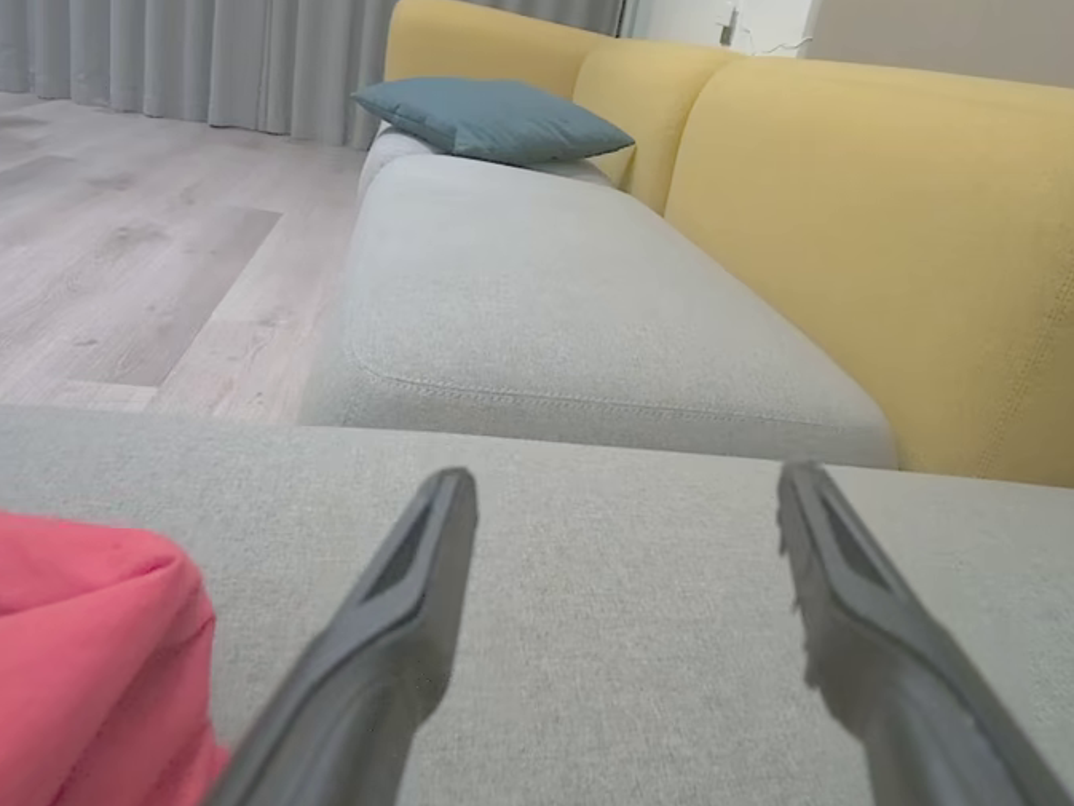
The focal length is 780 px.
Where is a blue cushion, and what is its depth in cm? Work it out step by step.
Location: (497, 122)
Endpoints: (376, 115), (618, 127)
Span in pixels = sqrt((618 - 376)^2 + (127 - 115)^2) = 242 px
True span ≈ 54.4 cm
Depth = focal length * true span / span in pixels = 780 * 54.4 / 242 = 175.3 cm
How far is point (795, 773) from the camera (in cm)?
27.8
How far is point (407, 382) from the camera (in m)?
0.63
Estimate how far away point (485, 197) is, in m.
1.20
